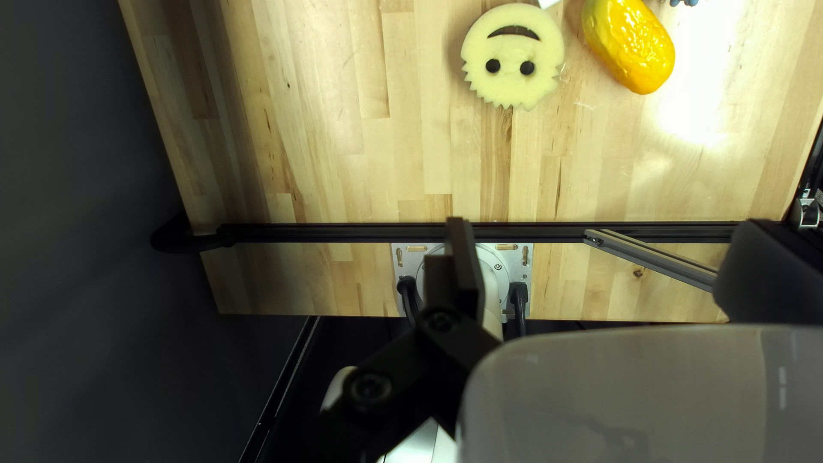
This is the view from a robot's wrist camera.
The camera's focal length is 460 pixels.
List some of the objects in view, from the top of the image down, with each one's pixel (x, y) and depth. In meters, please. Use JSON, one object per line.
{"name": "yellow plastic mango", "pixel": [626, 35], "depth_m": 0.428}
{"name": "yellow smiley face sponge", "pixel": [512, 54], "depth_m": 0.458}

